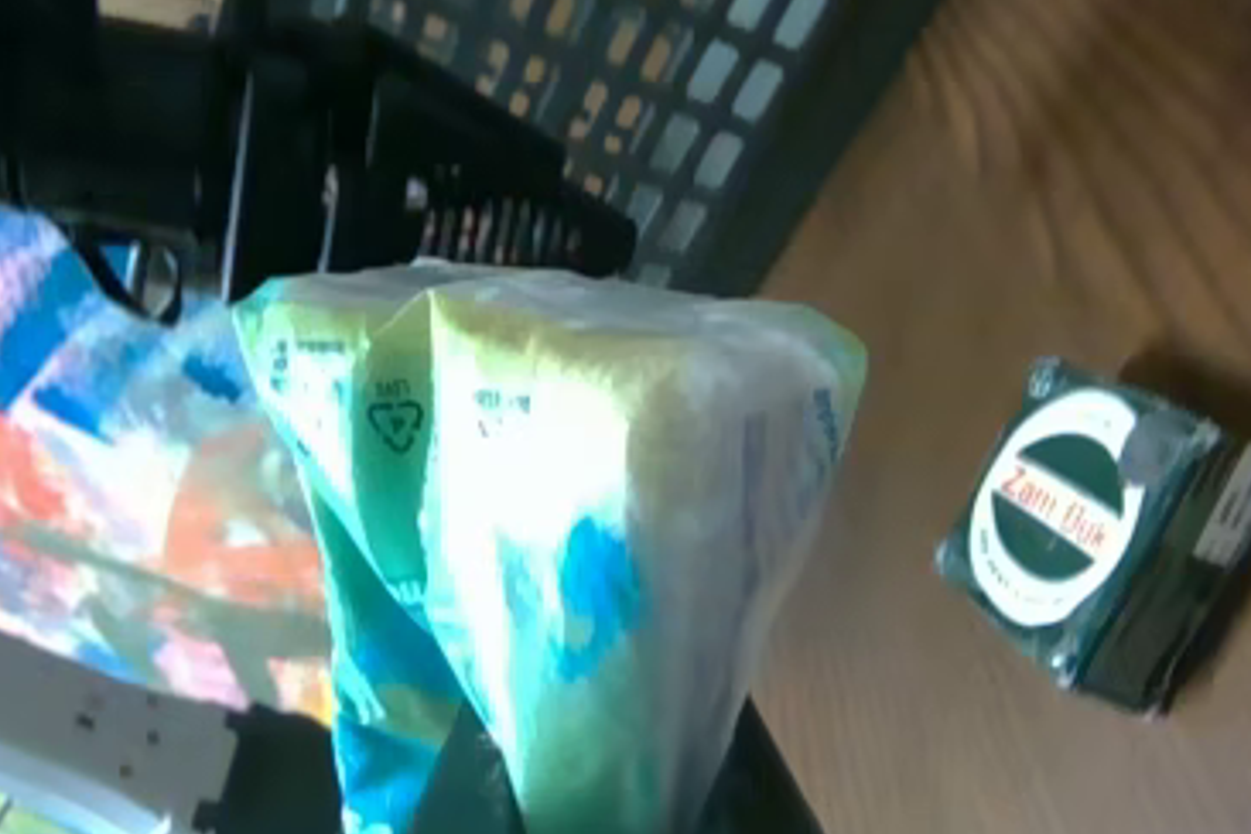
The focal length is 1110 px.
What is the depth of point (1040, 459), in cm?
26.6
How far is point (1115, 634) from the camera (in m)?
0.23
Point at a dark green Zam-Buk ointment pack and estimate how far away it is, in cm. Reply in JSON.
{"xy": [1098, 552], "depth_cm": 23.6}
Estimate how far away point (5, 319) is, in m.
1.11
